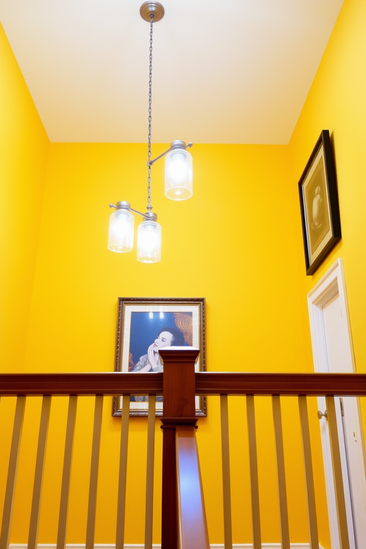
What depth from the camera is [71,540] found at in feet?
10.5

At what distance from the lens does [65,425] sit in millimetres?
3418

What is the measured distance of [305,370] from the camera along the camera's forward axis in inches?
139

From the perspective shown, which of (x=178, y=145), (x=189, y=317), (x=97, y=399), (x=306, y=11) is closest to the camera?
(x=97, y=399)

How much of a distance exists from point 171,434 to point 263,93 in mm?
3044

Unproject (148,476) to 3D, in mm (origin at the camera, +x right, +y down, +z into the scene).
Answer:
(-110, 648, 1457)

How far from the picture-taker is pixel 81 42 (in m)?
3.23

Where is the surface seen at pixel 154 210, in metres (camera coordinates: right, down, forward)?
(-0.25, -0.56, 4.00)

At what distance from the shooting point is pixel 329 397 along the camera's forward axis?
5.06 ft

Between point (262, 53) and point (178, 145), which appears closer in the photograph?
point (178, 145)

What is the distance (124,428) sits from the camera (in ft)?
4.91

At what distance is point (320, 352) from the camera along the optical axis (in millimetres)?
3244

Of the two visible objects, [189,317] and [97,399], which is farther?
[189,317]

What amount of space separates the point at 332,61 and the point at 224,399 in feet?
8.46

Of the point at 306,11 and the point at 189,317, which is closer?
the point at 306,11

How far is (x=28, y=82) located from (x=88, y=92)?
47 cm

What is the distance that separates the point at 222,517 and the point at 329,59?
3318 mm

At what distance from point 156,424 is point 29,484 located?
3.28 feet

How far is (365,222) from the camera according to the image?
2.44 m

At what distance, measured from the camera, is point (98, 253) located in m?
3.88

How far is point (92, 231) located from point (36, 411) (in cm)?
153

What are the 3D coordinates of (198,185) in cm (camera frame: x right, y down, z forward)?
(14, -80, 411)

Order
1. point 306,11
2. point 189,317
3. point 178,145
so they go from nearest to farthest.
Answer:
point 178,145
point 306,11
point 189,317
